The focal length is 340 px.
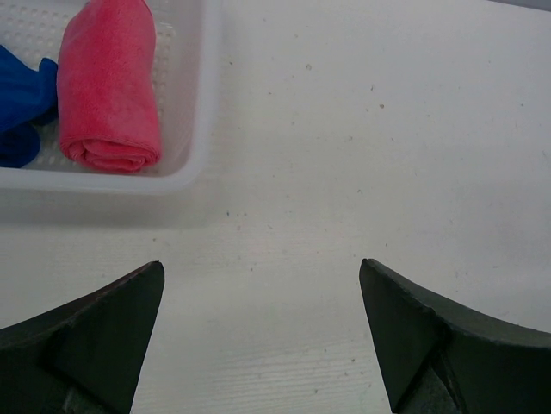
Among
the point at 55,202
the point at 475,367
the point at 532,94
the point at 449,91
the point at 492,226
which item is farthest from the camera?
the point at 532,94

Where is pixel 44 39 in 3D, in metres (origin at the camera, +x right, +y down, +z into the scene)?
(-0.244, -0.175, 0.341)

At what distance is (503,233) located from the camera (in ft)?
1.452

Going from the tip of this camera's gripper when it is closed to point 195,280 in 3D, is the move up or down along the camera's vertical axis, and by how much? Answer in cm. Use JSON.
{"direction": "down", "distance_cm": 4.5}

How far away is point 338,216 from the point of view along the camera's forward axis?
0.385 metres

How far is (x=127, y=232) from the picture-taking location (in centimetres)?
32.4

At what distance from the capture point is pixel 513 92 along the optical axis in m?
0.507

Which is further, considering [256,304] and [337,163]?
[337,163]

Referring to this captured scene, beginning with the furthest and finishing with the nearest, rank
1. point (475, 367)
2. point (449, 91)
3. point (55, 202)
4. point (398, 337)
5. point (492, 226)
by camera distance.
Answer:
1. point (449, 91)
2. point (492, 226)
3. point (55, 202)
4. point (398, 337)
5. point (475, 367)

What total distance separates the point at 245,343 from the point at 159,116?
249 mm

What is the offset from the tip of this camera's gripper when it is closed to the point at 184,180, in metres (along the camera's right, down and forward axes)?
(-0.062, -0.046, 0.097)

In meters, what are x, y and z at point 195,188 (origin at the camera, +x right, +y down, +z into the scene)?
(-0.090, -0.022, 0.351)

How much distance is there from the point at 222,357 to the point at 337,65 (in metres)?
0.369

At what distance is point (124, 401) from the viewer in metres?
0.108

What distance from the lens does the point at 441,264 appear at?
407mm

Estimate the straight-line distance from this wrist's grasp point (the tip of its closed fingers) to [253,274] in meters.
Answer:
0.203

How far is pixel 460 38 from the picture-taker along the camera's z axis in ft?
1.650

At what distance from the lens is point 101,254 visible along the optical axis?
12.35 inches

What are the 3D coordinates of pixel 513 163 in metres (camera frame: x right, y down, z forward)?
(0.333, -0.066, 0.475)

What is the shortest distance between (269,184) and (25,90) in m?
0.231

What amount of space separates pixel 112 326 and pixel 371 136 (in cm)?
38.3

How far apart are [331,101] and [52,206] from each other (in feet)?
1.066

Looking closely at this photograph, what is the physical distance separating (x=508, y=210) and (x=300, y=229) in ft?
0.987

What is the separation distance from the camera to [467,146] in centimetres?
46.0

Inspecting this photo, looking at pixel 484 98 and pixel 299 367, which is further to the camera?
pixel 484 98

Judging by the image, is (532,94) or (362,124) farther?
(532,94)

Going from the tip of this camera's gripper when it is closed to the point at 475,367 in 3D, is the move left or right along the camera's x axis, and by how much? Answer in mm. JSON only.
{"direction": "right", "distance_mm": 46}
